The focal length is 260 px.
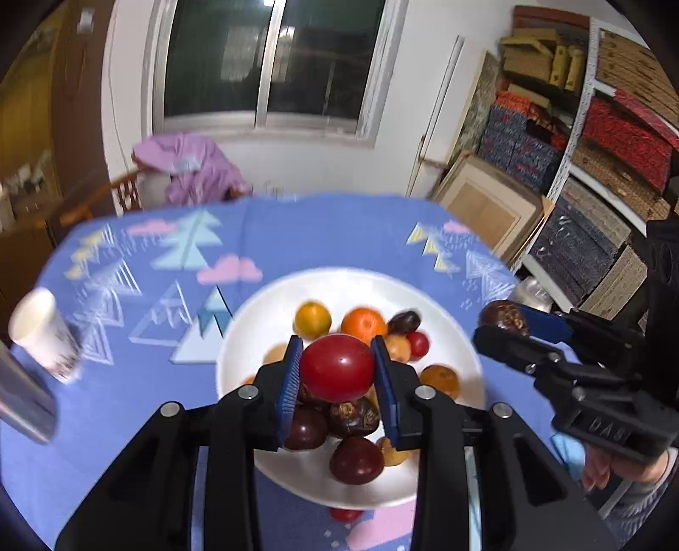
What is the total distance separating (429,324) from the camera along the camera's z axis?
29.3 centimetres

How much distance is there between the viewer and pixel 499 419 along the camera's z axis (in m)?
0.06

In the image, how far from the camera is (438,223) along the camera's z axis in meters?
0.52

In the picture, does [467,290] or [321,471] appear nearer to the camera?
[321,471]

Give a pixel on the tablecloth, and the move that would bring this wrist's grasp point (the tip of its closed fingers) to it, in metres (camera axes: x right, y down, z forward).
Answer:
(297, 237), offset (-0.059, -0.101, 0.274)

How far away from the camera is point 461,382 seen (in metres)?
0.24

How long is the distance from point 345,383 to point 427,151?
1540mm

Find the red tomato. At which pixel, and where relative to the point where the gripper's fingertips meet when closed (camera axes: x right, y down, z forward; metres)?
(338, 368), offset (0.001, 0.001, -0.031)

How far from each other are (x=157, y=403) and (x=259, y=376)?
0.610ft

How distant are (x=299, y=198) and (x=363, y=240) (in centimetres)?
16.6

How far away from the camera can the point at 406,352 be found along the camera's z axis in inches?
9.32

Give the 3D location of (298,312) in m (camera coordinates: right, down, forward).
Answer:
(-0.036, 0.032, 0.253)

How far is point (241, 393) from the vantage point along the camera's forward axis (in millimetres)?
76

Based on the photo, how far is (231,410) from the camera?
68 millimetres

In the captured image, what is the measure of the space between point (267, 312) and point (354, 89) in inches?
53.47

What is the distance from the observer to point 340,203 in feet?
1.69

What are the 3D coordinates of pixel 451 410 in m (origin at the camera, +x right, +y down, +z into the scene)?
(0.035, 0.040, 0.066)

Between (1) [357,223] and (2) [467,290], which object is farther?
(1) [357,223]

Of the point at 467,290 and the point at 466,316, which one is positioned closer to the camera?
the point at 466,316
